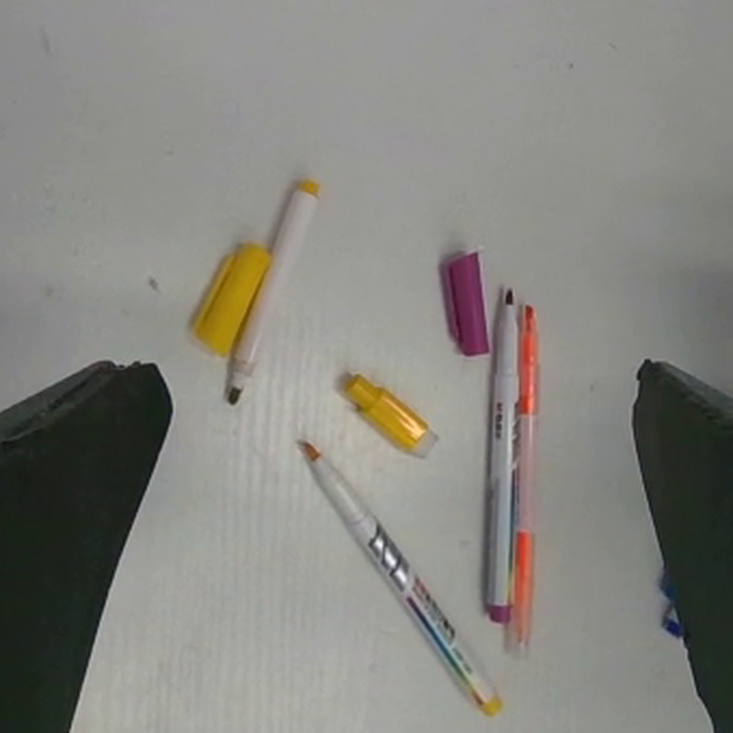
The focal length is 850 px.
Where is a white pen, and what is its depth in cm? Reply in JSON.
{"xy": [303, 204], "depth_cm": 32.1}
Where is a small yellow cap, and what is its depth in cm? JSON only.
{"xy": [232, 292], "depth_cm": 30.7}
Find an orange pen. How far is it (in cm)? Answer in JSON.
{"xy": [524, 513], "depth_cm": 34.9}
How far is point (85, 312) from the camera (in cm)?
29.2
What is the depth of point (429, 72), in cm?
35.3
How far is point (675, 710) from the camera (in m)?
0.38
